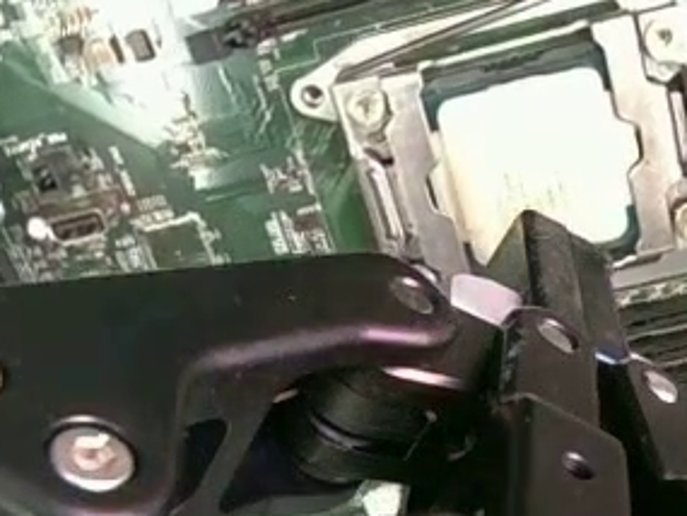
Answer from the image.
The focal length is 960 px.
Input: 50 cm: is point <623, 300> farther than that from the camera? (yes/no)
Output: No.
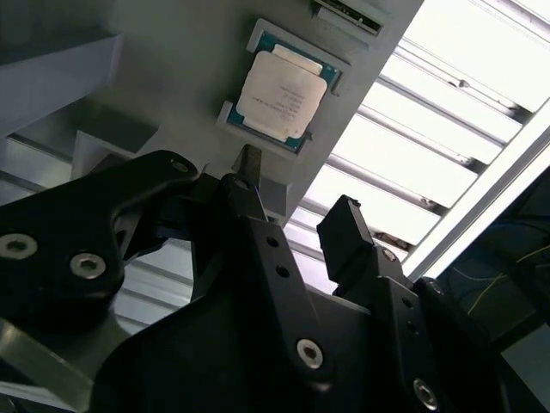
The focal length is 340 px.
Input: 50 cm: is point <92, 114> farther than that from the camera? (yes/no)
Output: No.
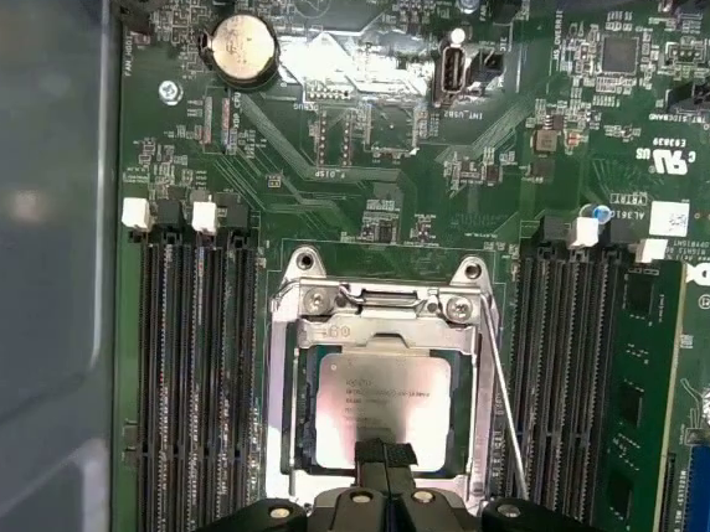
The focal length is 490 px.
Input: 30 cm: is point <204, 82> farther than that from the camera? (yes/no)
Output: No.
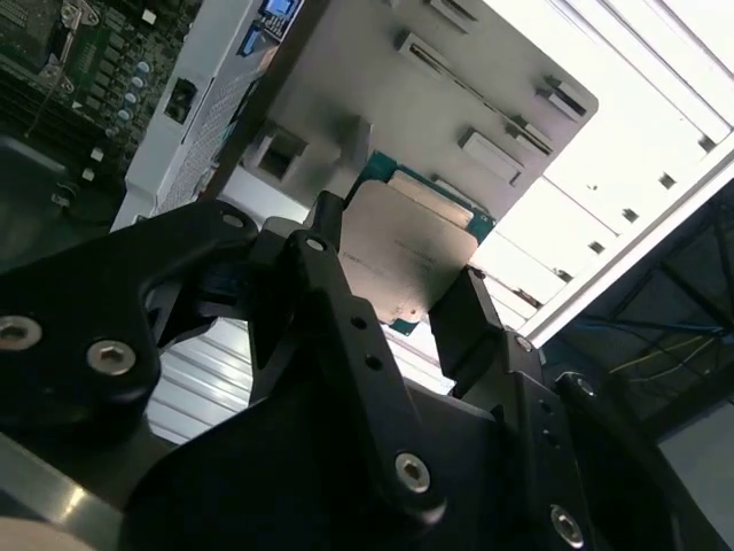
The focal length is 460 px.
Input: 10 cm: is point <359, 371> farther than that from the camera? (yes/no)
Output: No.
